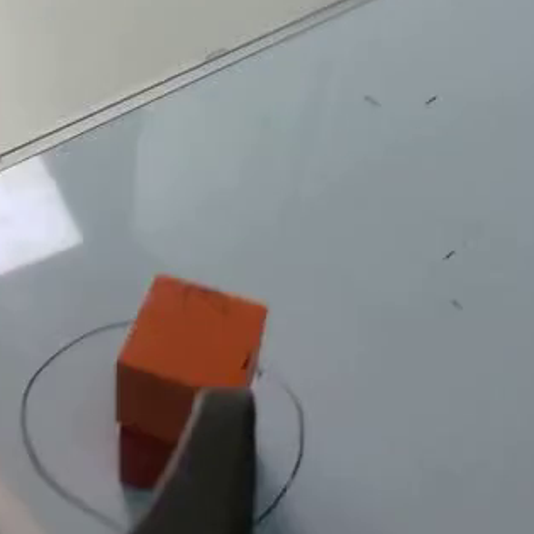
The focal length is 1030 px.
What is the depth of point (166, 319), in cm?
41.4
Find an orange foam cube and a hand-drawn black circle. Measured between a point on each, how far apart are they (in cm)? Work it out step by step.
Orange foam cube: at (194, 338), depth ≈ 40.8 cm
Hand-drawn black circle: at (39, 465), depth ≈ 47.2 cm
Offset in the image plane ≈ 9.8 cm
Depth offset = 47.2 − 40.8 = 6.4 cm
Straight-line distance = √(offset in the image plane² + depth offset²) = √(9.8² + 6.4²) = 11.7 cm
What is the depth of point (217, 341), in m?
0.408
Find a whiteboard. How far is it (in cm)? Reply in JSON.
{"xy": [483, 199], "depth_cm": 62.5}
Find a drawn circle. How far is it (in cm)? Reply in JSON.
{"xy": [70, 434], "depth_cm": 48.5}
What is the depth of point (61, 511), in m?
0.459
